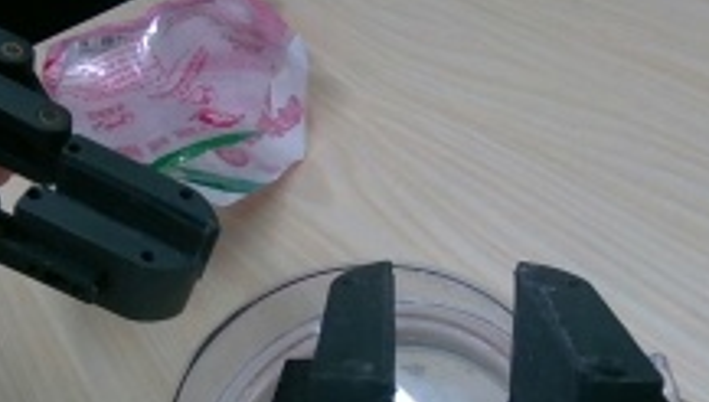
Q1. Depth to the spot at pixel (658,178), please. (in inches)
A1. About 11.9 inches.

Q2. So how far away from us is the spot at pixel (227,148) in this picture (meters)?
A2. Roughly 0.324 meters from the viewpoint.

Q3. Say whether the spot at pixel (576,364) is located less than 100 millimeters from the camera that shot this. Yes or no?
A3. yes

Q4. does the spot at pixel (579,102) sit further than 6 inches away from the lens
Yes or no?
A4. yes

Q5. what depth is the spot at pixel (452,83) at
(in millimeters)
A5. It's roughly 385 millimeters from the lens.

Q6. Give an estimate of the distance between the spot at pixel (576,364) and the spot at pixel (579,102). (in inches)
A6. Close to 11.8 inches.

